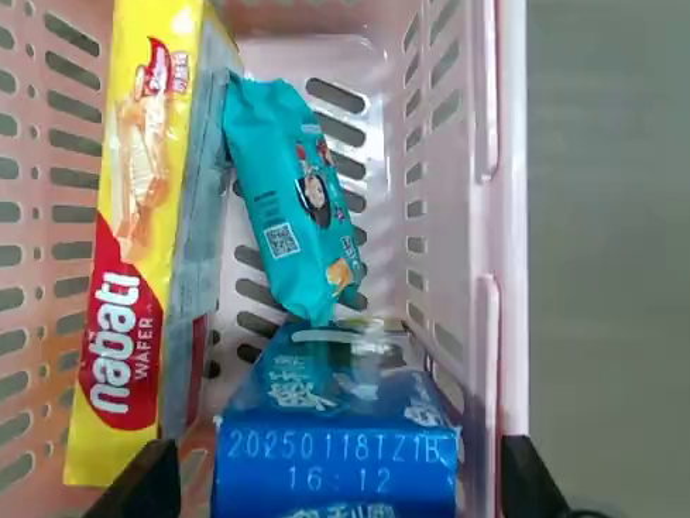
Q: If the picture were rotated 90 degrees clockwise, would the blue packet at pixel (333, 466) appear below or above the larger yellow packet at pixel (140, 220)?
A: below
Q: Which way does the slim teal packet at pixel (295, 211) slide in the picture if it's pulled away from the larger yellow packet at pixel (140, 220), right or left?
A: right
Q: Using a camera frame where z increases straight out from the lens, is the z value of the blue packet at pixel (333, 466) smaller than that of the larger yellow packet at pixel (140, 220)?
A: yes
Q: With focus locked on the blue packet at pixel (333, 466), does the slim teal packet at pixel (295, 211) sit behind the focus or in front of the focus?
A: behind the focus
